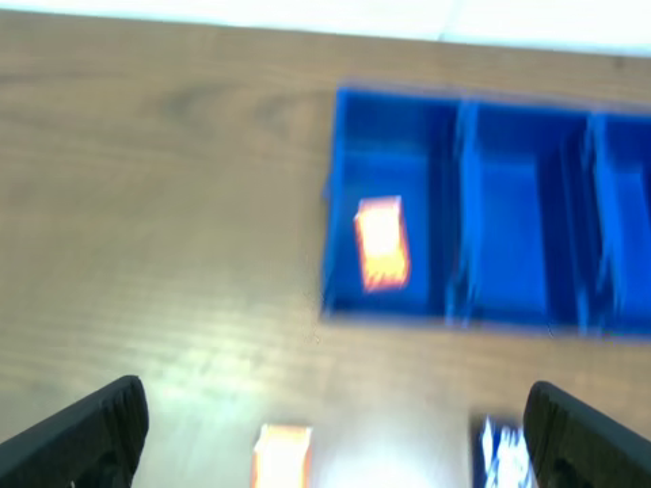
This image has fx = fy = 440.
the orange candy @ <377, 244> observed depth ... 13.1 inches
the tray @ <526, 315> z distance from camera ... 13.8 inches
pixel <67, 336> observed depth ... 13.2 inches
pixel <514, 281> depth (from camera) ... 14.6 inches
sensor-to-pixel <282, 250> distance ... 14.4 inches
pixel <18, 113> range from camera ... 15.1 inches
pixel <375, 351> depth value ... 13.7 inches
